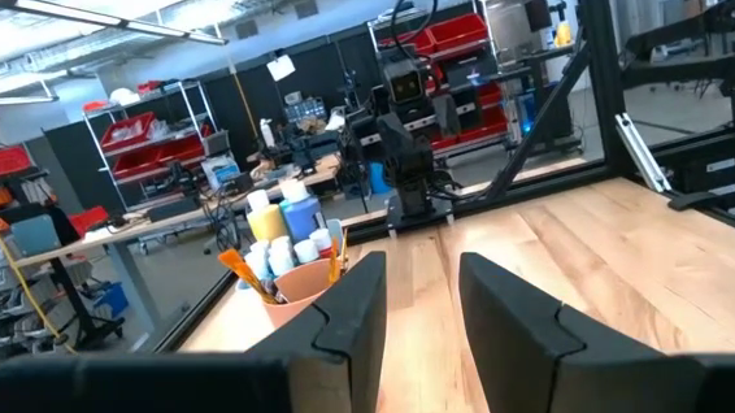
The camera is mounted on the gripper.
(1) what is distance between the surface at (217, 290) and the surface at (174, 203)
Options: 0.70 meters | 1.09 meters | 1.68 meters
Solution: 1.68 meters
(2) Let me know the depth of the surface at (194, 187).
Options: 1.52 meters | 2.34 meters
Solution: 2.34 meters
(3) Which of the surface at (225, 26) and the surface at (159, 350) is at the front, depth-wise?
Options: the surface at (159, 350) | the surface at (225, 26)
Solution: the surface at (159, 350)
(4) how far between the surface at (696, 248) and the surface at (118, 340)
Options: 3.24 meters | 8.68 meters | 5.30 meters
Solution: 3.24 meters
